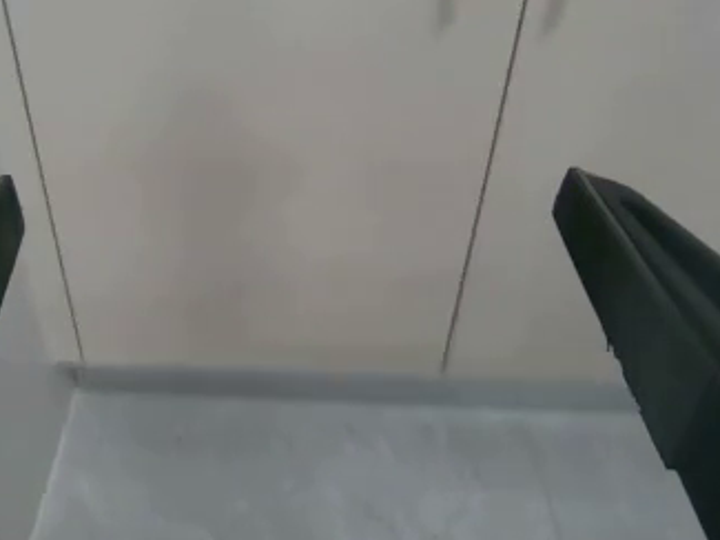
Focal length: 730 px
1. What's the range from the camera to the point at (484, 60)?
Around 23.2 inches
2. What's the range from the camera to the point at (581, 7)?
Around 22.5 inches
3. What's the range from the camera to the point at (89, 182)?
Around 24.3 inches
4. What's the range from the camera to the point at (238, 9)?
Around 21.0 inches
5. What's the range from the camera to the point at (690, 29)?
Around 23.4 inches
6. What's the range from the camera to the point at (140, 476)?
Around 31.7 inches
